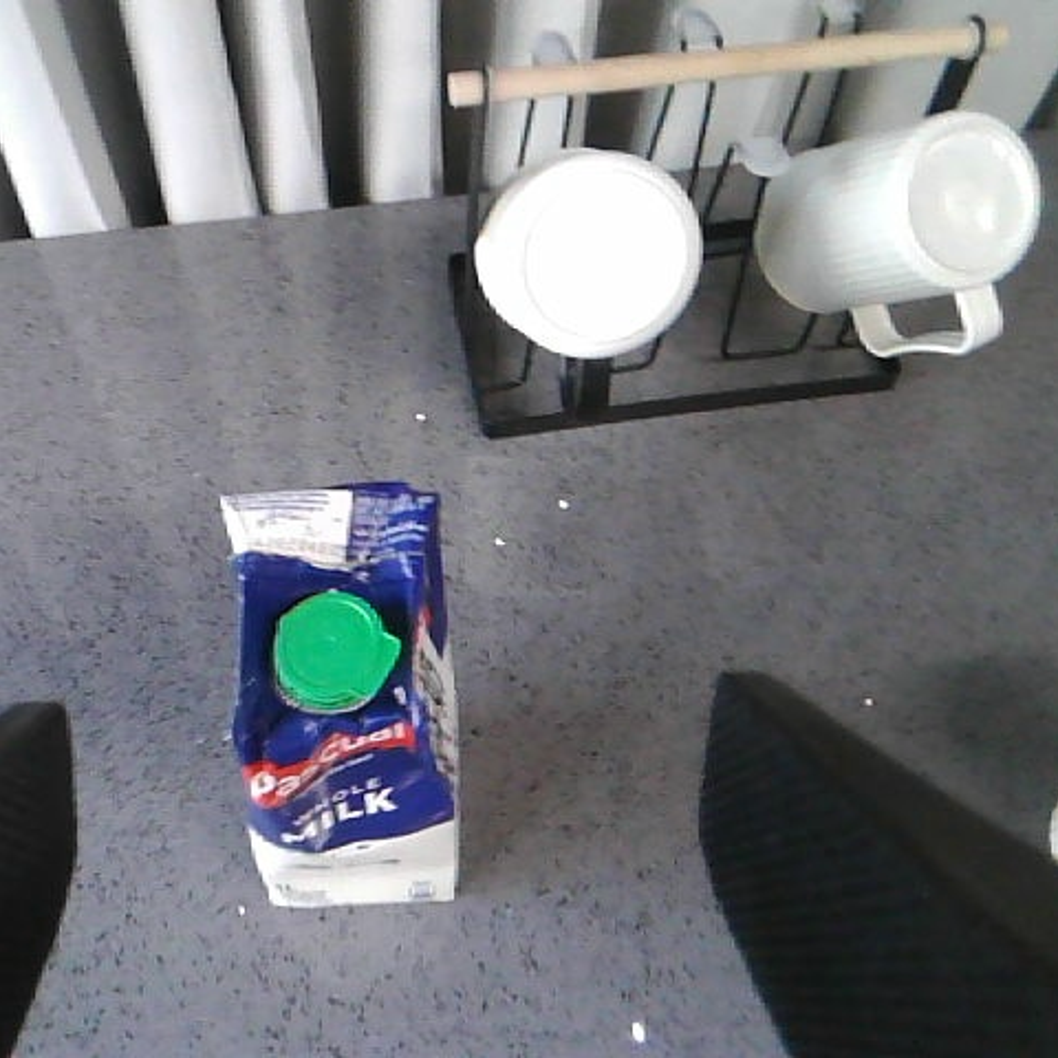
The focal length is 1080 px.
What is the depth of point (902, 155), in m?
0.458
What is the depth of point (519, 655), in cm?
51.0
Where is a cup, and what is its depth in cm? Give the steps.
Position in the image: (926, 210)
Edges: (875, 137), (935, 351)
Size in pixels = sqrt((935 - 875)**2 + (351 - 137)**2) = 222 px
Real size ~ 10.4 cm
Depth = focal length * real size / size in pixels = 1080 * 10.4 / 222 = 50.6 cm
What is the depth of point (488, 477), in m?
0.569
